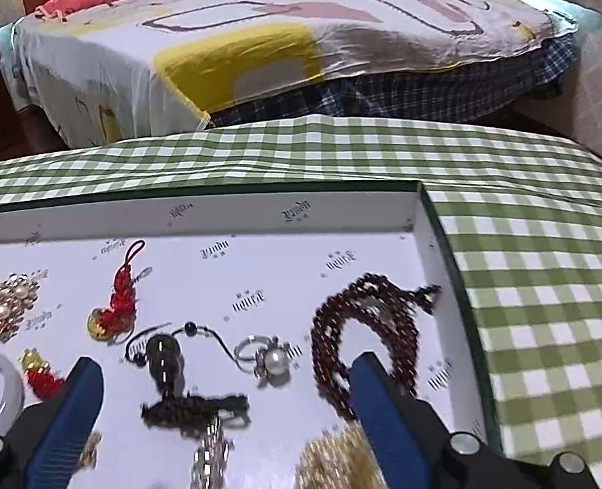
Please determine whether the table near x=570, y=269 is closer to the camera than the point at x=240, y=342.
nope
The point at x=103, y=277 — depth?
That's 23.7 centimeters.
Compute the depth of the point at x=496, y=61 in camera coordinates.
The point at x=496, y=61 sits about 81.2 centimeters away.
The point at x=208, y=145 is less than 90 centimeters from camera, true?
yep
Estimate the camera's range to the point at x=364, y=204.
Estimated at 25.1 centimeters.
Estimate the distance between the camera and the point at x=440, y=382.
17.9 centimeters from the camera.
